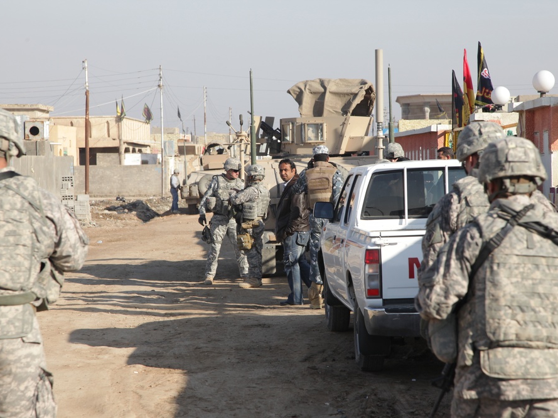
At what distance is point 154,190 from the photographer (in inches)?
1807

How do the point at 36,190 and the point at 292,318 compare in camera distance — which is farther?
the point at 292,318

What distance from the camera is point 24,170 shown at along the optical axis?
66.1 feet

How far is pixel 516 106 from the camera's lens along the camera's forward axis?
9941 mm

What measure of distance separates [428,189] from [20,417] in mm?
4031

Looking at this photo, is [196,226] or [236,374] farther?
[196,226]

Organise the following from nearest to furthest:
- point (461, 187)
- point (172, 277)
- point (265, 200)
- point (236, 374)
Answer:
point (461, 187) → point (236, 374) → point (265, 200) → point (172, 277)

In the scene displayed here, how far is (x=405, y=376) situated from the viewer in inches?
237

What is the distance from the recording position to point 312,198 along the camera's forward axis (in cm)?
905

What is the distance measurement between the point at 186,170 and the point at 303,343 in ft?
158

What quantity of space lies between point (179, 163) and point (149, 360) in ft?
165

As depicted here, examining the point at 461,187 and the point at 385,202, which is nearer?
the point at 461,187

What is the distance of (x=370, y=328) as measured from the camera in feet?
17.9

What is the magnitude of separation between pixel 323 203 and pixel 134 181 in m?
40.1

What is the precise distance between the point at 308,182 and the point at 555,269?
6243 mm

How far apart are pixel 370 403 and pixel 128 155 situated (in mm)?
50690

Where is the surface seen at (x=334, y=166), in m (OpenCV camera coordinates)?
(0.70, -0.54, 9.33)

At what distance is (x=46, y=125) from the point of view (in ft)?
71.0

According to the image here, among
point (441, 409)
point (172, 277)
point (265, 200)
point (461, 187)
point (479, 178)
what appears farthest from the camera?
point (172, 277)

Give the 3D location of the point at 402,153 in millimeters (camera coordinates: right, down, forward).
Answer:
(1752, -792, 10381)

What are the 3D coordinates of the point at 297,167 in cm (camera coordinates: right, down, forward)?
(37, -82, 1446)

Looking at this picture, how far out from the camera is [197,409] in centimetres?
528

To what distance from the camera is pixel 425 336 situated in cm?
335
